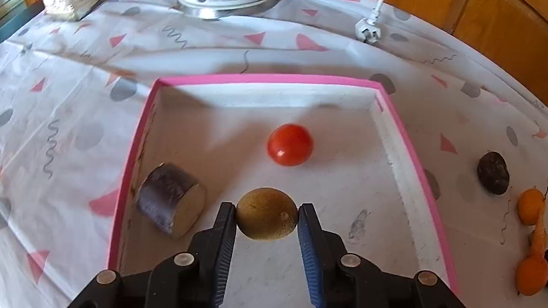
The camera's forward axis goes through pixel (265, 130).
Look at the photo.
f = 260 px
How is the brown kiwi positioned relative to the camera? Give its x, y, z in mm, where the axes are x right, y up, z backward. (0, -30, -104)
